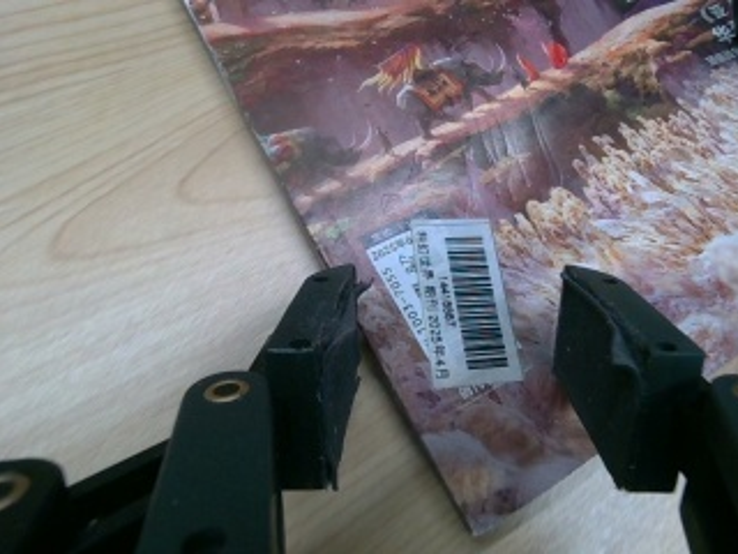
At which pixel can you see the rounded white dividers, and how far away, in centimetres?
No rounded white dividers in view, so I can't say.
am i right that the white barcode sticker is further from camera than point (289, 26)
No.
